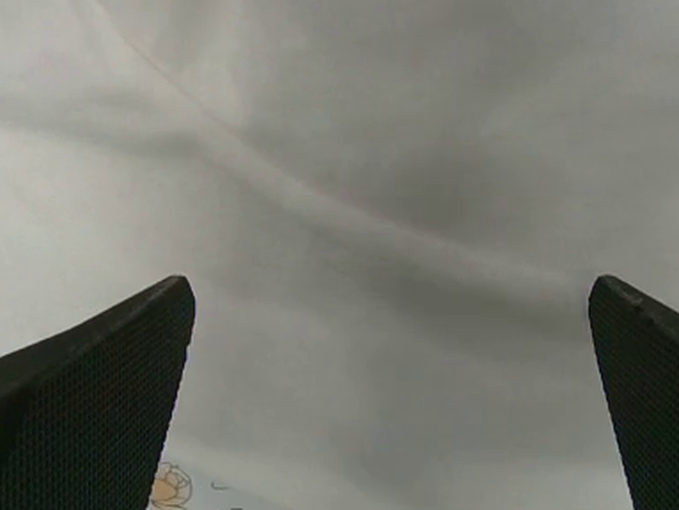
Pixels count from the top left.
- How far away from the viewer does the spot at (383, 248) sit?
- Approximately 0.173 metres.
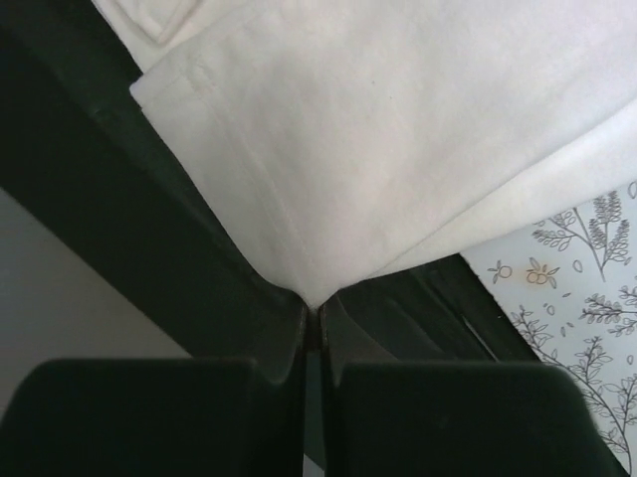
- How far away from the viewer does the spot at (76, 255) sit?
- Approximately 0.182 metres.
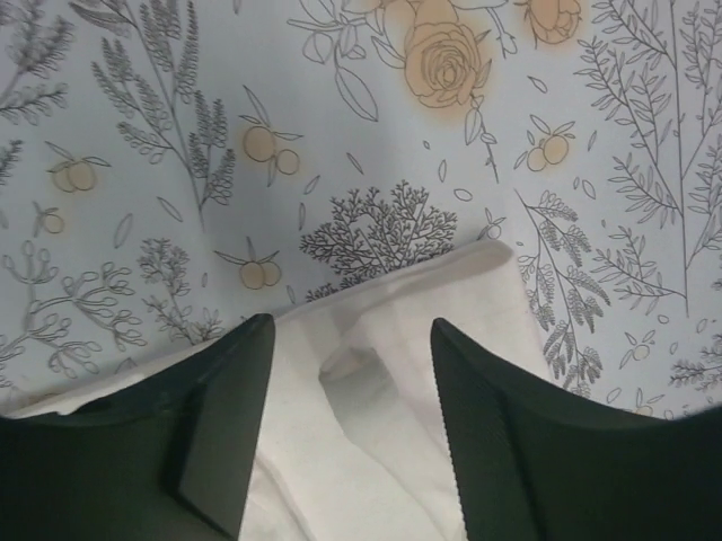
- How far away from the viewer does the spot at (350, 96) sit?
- Approximately 0.147 metres.
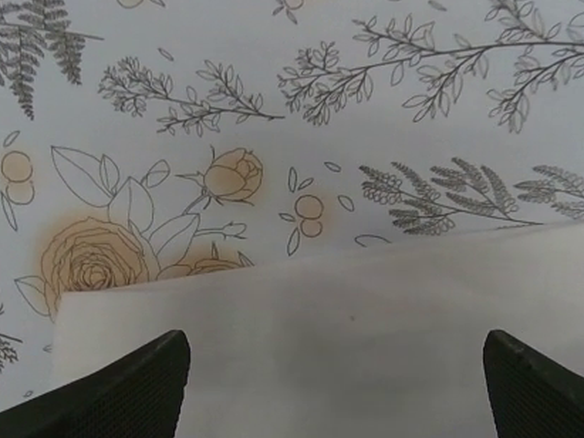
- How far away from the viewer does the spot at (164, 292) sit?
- Approximately 0.187 metres.
